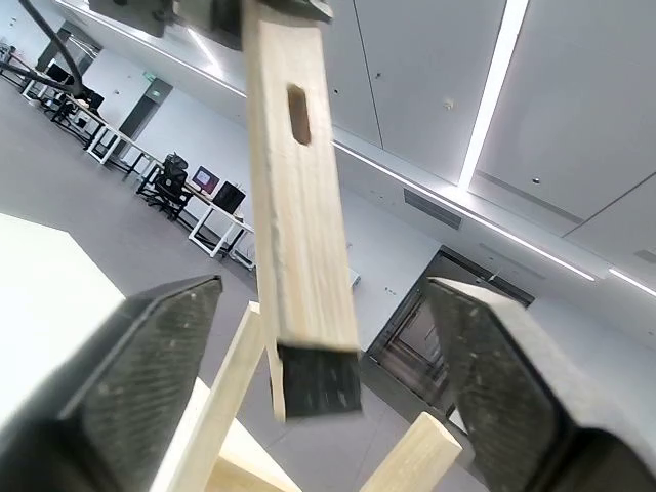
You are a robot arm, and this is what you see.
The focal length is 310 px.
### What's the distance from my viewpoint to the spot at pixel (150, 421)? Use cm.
about 6.3 cm

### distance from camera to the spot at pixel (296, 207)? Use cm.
about 10.6 cm

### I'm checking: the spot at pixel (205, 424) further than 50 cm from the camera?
no

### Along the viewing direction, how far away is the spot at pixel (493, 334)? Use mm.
about 65 mm

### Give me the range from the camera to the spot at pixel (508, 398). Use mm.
about 60 mm

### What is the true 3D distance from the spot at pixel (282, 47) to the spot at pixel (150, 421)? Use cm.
about 14.0 cm

